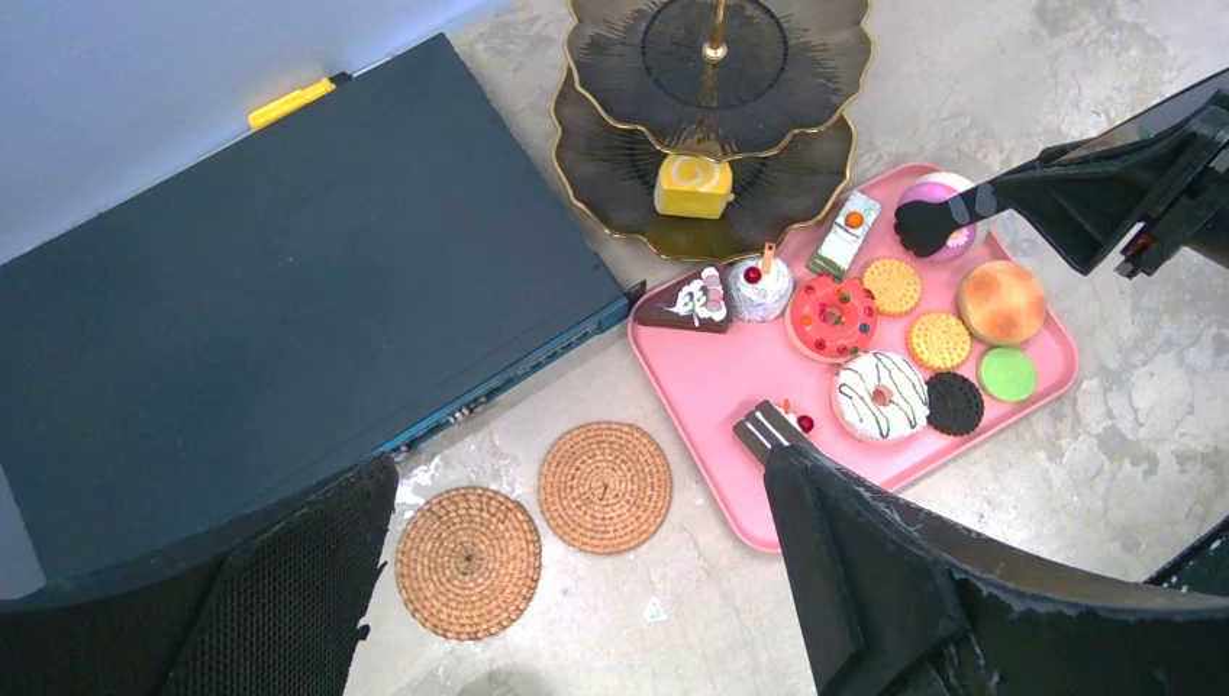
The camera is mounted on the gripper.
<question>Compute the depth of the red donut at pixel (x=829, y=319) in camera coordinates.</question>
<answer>about 0.473 m</answer>
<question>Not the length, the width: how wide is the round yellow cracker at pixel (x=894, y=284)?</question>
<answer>about 0.039 m</answer>
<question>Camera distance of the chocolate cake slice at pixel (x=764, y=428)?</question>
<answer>about 0.451 m</answer>
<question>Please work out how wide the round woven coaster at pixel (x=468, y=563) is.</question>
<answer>about 0.106 m</answer>
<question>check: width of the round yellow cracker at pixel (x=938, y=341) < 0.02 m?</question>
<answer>no</answer>
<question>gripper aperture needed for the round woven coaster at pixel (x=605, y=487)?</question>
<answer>about 0.097 m</answer>
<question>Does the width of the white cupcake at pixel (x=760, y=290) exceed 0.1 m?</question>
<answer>no</answer>
